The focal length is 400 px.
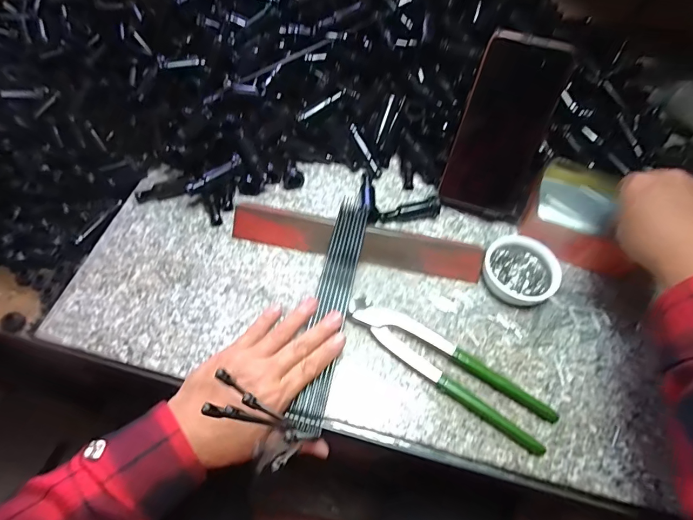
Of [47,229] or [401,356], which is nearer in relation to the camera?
[401,356]

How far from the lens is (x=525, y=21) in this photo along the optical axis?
48.2cm

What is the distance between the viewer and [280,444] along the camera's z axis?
1.097ft

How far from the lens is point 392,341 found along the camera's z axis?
14.77 inches

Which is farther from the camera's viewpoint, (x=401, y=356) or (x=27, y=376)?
(x=27, y=376)

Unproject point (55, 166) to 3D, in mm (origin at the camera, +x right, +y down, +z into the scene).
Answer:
(-320, -103, 439)

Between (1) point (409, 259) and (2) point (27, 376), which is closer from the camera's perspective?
(1) point (409, 259)

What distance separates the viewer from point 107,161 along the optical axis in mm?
461

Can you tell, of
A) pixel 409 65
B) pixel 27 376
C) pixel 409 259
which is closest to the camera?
pixel 409 259

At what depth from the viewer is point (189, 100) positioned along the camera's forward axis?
17.45 inches

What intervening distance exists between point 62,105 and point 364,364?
0.437 metres

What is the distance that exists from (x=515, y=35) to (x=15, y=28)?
0.549m

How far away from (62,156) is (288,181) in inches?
9.88

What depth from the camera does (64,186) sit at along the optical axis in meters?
0.444

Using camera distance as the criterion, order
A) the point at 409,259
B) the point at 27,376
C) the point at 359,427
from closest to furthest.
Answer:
the point at 359,427, the point at 409,259, the point at 27,376

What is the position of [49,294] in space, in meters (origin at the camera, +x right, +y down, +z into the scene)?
(-0.294, 0.035, 0.396)

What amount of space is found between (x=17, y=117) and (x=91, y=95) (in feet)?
0.257

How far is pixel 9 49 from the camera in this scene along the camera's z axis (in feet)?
1.495

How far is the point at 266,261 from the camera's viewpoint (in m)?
0.418

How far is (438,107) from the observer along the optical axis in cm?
46.5

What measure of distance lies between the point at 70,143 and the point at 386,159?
1.181 ft

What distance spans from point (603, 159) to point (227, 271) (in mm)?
453

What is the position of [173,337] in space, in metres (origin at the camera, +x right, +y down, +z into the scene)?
(-0.160, 0.071, 0.369)
